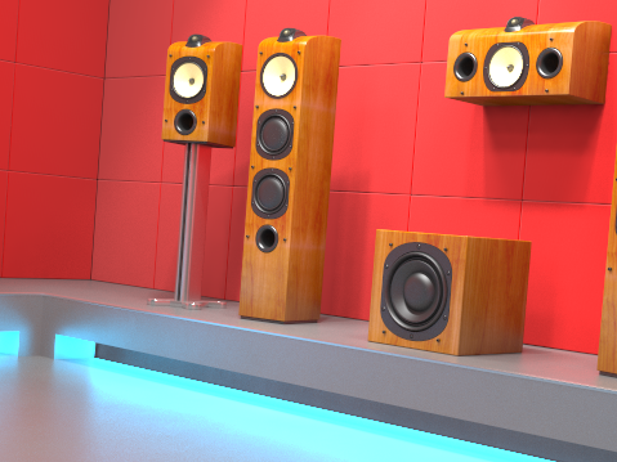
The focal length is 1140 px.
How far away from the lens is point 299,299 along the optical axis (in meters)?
4.08

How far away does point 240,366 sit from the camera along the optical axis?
3.78m

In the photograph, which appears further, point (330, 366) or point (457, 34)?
point (457, 34)

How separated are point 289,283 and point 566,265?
3.15 feet

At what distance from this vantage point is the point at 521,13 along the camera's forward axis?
403 cm

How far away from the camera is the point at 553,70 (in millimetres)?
3735

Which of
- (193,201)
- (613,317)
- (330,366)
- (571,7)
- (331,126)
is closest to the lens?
(613,317)

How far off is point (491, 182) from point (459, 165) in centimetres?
16

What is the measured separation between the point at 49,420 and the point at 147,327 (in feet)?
3.05

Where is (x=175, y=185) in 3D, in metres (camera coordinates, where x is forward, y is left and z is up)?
(5.29, 0.61, 0.21)

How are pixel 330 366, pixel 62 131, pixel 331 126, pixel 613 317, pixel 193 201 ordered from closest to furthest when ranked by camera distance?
pixel 613 317, pixel 330 366, pixel 331 126, pixel 193 201, pixel 62 131

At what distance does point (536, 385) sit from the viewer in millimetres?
2987

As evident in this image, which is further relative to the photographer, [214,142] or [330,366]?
[214,142]

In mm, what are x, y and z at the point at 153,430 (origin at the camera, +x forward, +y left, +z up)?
(3189, 432, -559)

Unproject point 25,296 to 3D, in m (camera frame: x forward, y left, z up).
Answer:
(4.54, 1.12, -0.26)

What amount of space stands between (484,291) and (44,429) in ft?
4.44

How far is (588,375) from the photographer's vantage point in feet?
10.3

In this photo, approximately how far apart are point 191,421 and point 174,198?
81.6 inches

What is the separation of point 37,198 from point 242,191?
3.68ft

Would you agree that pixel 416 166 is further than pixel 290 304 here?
Yes

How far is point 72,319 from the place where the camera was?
4453mm

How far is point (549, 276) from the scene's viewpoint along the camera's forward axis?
389 cm

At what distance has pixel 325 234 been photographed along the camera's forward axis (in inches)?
165
